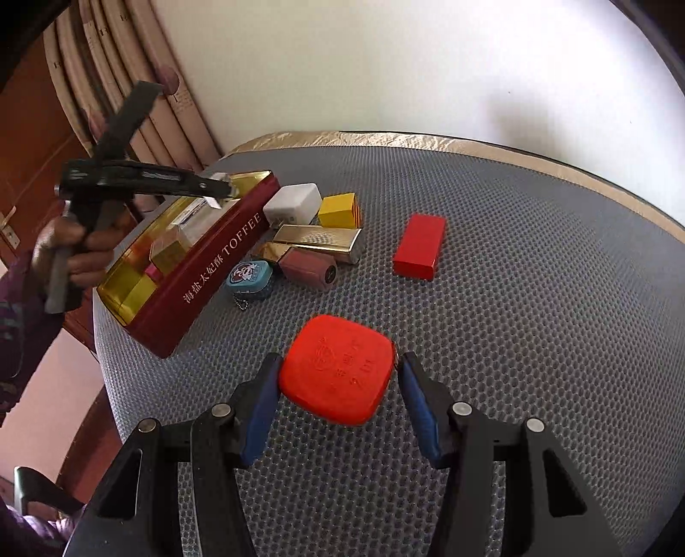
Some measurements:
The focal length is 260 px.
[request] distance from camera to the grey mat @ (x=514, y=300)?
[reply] 0.16 m
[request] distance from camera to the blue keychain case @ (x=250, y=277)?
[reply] 0.21 m
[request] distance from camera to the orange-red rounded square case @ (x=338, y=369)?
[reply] 0.11 m
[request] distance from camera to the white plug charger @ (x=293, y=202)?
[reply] 0.26 m
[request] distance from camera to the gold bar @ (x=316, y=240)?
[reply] 0.22 m
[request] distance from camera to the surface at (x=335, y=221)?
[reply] 0.23 m
